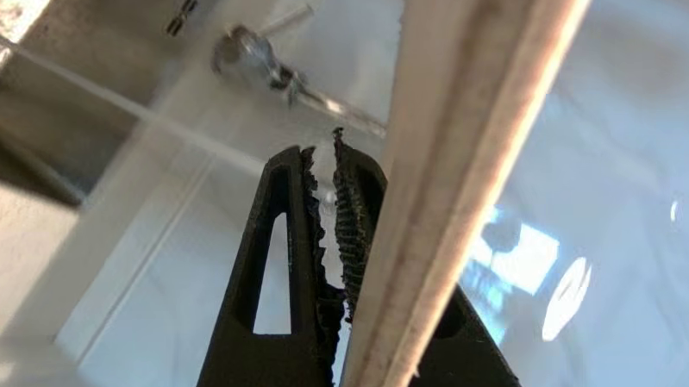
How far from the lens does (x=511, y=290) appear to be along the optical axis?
0.645 meters

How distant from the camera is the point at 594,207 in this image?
67.3 centimetres

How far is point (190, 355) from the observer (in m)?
0.641

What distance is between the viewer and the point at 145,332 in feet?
2.136

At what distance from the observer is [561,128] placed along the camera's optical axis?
0.698 m

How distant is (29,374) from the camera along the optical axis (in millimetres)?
547

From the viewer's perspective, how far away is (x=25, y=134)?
59.6 cm

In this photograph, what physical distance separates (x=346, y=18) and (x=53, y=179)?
0.414m

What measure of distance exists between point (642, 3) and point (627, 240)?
0.301 metres

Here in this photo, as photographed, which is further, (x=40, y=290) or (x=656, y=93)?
(x=656, y=93)

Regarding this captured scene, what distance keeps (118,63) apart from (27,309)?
29.5cm

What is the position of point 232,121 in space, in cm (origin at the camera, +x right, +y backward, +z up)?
(-14.6, -69.9, 9.2)

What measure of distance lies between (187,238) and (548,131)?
1.494 ft

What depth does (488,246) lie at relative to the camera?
2.152ft

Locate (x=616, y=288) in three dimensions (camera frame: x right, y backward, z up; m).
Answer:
(0.292, -0.642, -0.103)

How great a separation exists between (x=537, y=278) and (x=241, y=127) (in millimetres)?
393

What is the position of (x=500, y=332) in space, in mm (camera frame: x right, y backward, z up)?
(167, -632, -151)

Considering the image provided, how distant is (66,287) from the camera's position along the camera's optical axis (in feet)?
2.009

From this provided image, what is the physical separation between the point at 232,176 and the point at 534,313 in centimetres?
38.0

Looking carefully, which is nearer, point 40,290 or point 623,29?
point 40,290
